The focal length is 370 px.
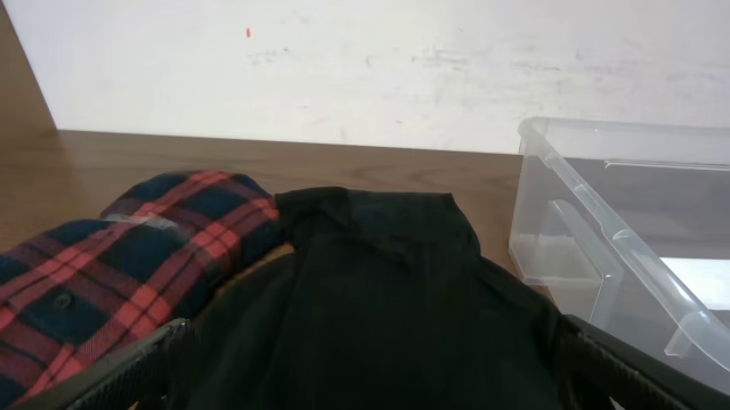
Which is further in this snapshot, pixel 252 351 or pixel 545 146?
pixel 545 146

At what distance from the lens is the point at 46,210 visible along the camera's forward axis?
1.363 feet

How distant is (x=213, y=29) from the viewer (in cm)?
51.5

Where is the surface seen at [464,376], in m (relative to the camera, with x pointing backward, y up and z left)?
(-0.226, -0.105, -0.059)

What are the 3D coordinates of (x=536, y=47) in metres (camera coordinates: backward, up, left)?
(-0.505, 0.219, -0.232)

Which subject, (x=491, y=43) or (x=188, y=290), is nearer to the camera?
(x=188, y=290)

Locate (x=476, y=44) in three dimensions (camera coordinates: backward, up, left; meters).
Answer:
(-0.508, 0.222, -0.149)

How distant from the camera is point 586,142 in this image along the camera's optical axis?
1.108ft

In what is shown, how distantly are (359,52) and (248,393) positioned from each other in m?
0.452

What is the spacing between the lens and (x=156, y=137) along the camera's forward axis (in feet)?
1.964

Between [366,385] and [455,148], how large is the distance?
0.444m

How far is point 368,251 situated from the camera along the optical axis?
31.7 cm

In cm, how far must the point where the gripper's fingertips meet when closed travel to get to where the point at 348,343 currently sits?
15.7

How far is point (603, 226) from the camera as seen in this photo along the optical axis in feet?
0.689

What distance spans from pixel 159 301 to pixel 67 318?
0.048 m

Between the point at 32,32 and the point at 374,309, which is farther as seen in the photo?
the point at 32,32

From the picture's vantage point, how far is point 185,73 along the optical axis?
55.0cm

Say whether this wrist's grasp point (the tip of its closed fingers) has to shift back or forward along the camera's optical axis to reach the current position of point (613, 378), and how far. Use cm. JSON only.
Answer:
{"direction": "back", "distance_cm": 2.8}

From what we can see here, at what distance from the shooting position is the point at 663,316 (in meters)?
0.186

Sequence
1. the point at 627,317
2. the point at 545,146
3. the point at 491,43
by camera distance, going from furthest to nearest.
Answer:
the point at 491,43, the point at 545,146, the point at 627,317

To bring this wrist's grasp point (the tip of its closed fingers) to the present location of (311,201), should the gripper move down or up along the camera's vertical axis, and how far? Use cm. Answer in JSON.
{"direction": "up", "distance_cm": 3.9}

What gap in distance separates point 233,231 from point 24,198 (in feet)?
1.027

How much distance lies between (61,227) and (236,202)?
5.29 inches

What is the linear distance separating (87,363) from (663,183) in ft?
1.606

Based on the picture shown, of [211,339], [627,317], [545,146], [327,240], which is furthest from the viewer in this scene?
[327,240]

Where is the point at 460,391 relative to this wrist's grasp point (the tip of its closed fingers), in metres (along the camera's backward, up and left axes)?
(-0.123, -0.076, -0.056)

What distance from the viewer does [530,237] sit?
339 mm
